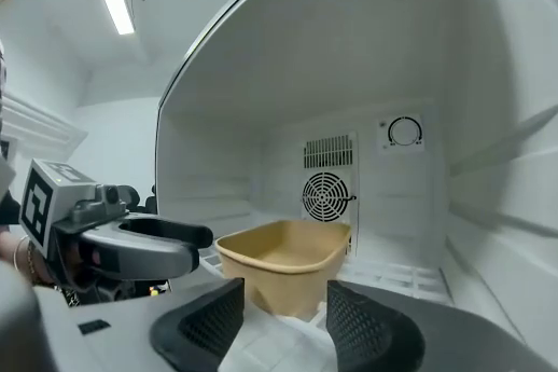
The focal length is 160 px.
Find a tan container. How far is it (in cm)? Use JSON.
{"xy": [278, 283], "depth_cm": 11.2}
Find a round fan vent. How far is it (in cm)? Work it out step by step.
Location: (325, 198)
Endpoints: (305, 184), (345, 210)
Span in the image = √((345 − 305)² + (210 − 184)²) = 48 px
Actual span ≈ 8.1 cm
Distance from the camera = focal length × actual span ÷ span in the image = 160 × 8.1 ÷ 48 = 27.0 cm
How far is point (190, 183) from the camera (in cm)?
25.9
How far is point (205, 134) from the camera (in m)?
0.262
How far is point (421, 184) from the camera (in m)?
0.175
